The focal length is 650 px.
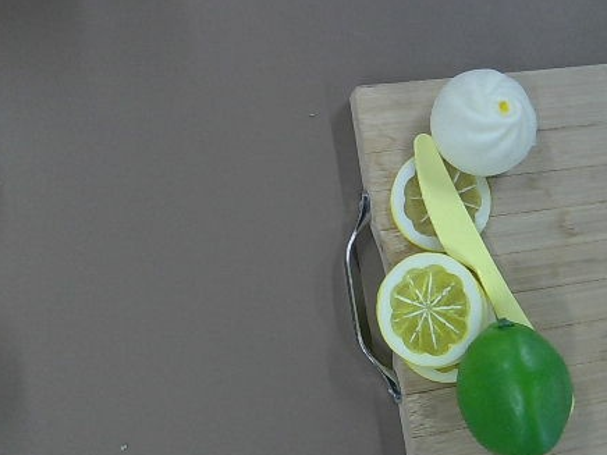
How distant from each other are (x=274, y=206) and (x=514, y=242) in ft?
0.456

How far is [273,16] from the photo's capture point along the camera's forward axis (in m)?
0.390

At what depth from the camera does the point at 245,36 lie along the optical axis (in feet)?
1.267

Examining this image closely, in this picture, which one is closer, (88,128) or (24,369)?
(24,369)

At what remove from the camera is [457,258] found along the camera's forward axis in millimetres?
351

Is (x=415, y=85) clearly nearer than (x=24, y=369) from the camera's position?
No

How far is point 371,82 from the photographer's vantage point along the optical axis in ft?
1.276

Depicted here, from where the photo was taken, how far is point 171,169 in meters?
0.369

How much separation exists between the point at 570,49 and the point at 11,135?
0.340 meters

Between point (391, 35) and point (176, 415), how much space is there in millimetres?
253

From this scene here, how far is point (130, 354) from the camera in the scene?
351mm

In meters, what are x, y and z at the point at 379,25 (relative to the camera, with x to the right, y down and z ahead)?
(0.047, -0.125, 0.395)

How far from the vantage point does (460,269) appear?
0.343 metres

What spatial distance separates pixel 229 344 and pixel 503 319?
0.146 m

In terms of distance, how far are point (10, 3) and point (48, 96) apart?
60 millimetres

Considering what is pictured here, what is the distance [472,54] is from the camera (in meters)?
0.398

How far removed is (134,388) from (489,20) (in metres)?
0.304

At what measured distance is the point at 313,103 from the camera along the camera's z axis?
383mm

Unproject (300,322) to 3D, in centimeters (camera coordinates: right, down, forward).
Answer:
(-0.2, 5.3, 36.2)

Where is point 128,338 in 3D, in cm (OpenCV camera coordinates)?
(-9.2, 5.9, 35.2)
